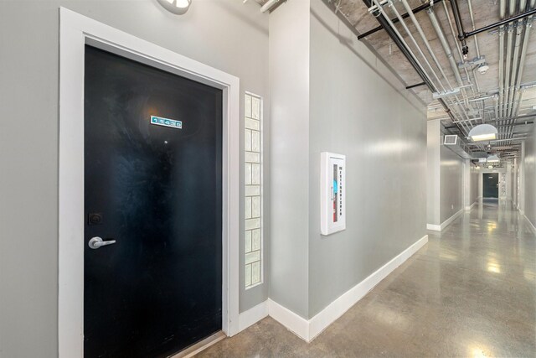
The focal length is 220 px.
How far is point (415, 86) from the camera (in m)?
3.79
